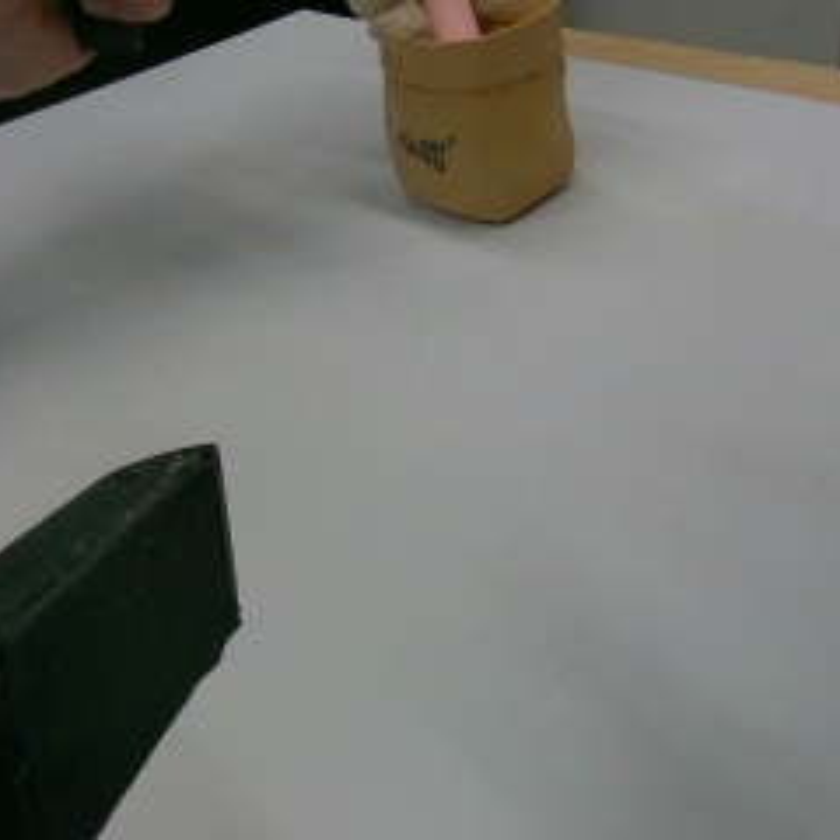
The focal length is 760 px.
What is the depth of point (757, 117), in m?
0.38
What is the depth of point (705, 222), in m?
0.31
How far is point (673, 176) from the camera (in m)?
0.34
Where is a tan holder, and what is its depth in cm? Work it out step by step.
Position in the image: (477, 99)
Endpoints: (386, 123), (563, 107)
Size in the image = sqrt((563 - 386)**2 + (123 - 107)**2) = 178 px
Actual size ~ 7.5 cm
Distance = focal length * actual size / size in the image = 760 * 7.5 / 178 = 32.0 cm
